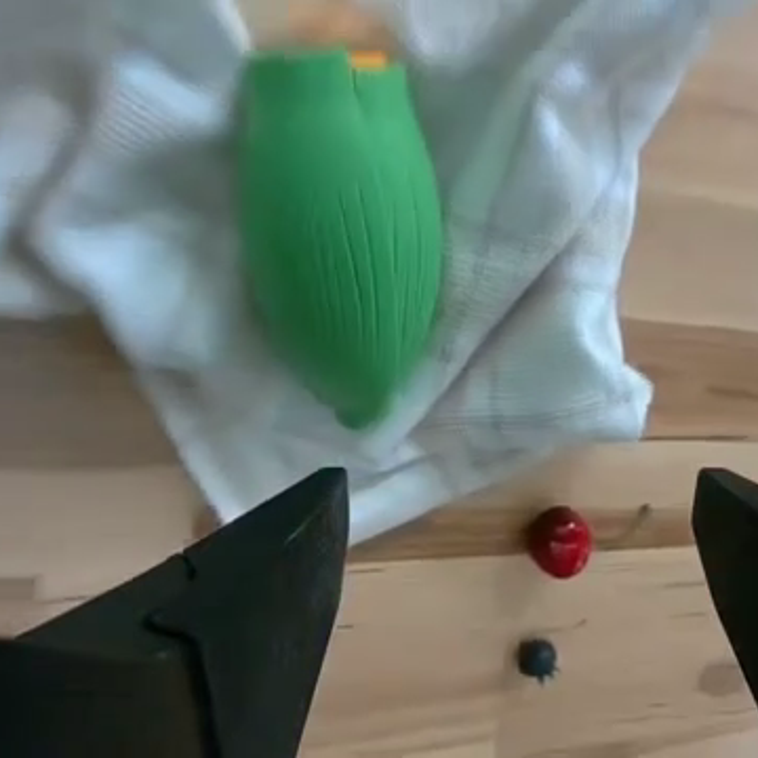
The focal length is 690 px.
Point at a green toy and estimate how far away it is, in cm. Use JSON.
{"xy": [340, 207], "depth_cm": 15.1}
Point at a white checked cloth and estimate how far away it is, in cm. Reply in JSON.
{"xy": [13, 123], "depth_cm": 13.7}
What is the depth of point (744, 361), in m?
0.260
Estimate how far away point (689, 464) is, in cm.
26.3
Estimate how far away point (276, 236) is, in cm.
15.5
